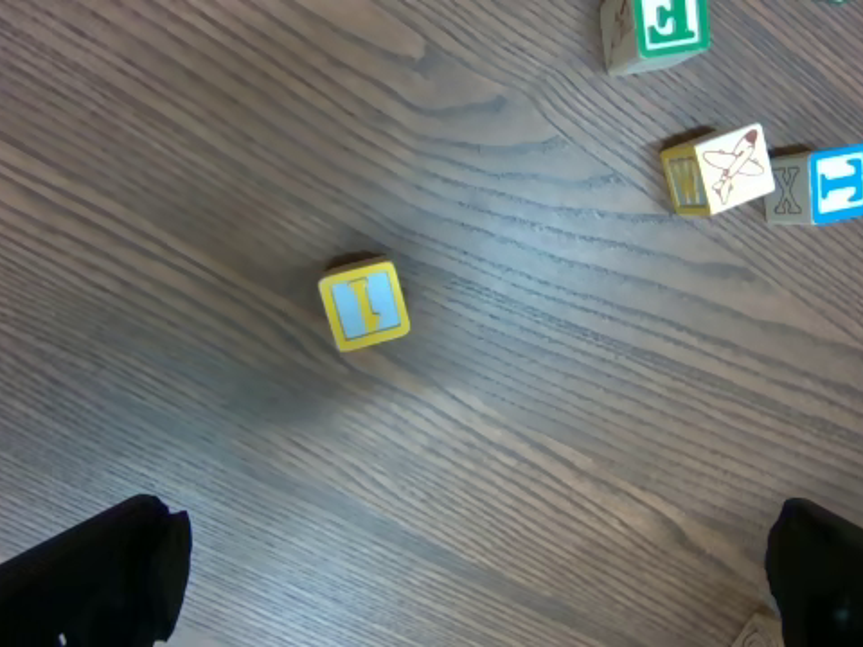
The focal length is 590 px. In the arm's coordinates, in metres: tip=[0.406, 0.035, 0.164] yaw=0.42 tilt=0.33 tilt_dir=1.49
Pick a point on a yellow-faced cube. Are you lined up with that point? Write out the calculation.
Yellow-faced cube: at (360, 293)
Going straight down, the gripper lands at: (394, 338)
Offset right in the picture ≈ -0.014 m
Offset up in the picture ≈ 0.023 m
Picture right, in the arm's axes = (cos(yaw), sin(yaw)) = (cos(0.42), sin(0.42)) = (0.913, 0.408)
Picture up, in the arm's axes = (-sin(yaw), cos(yaw)) = (-0.408, 0.913)
Move = offset right * picture right + offset up * picture up = -0.014 * (0.913, 0.408) + 0.023 * (-0.408, 0.913) = (-0.022, 0.015) m
New position = tip + move = (0.406, 0.035) + (-0.022, 0.015) = (0.384, 0.050) m
Distance to move = sqrt((-0.022)^2 + 0.015^2) = 0.027 m
Lined up (within 0.02 m)? 0.027 >= 0.02, so no
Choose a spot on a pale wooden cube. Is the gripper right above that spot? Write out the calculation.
Pale wooden cube: at (657, 29)
Going straight down, the gripper lands at: (394, 338)
Offset right in the picture ≈ 0.099 m
Offset up in the picture ≈ 0.124 m
Picture right, in the arm's axes = (cos(yaw), sin(yaw)) = (cos(0.42), sin(0.42)) = (0.913, 0.408)
Picture up, in the arm's axes = (-sin(yaw), cos(yaw)) = (-0.408, 0.913)
Move = offset right * picture right + offset up * picture up = 0.099 * (0.913, 0.408) + 0.124 * (-0.408, 0.913) = (0.040, 0.154) m
New position = tip + move = (0.406, 0.035) + (0.040, 0.154) = (0.446, 0.189) m
Distance to move = sqrt(0.040^2 + 0.154^2) = 0.159 m
Lined up (within 0.02 m)? 0.159 >= 0.02, so no
